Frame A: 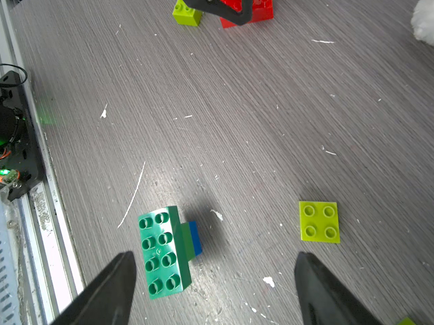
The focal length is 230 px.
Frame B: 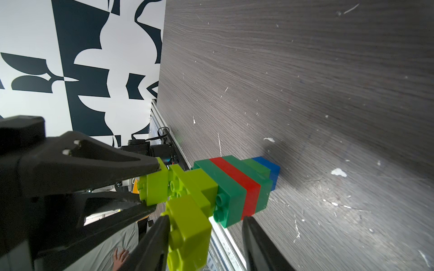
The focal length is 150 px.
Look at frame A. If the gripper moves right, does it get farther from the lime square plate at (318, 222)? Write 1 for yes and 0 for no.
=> 0
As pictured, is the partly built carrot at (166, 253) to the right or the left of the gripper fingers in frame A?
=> Left
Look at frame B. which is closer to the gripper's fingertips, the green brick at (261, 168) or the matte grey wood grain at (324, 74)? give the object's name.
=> The green brick
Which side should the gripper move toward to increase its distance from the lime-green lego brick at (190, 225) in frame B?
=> Right
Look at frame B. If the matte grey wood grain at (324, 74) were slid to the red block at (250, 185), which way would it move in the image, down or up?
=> Down
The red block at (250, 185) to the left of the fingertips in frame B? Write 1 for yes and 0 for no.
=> 0
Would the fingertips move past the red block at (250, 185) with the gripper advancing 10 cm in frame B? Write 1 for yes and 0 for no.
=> 1
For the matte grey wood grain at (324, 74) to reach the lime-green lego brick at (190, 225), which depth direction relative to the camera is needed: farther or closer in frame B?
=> Closer
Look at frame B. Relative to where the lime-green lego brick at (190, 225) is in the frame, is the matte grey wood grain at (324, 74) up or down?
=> Up
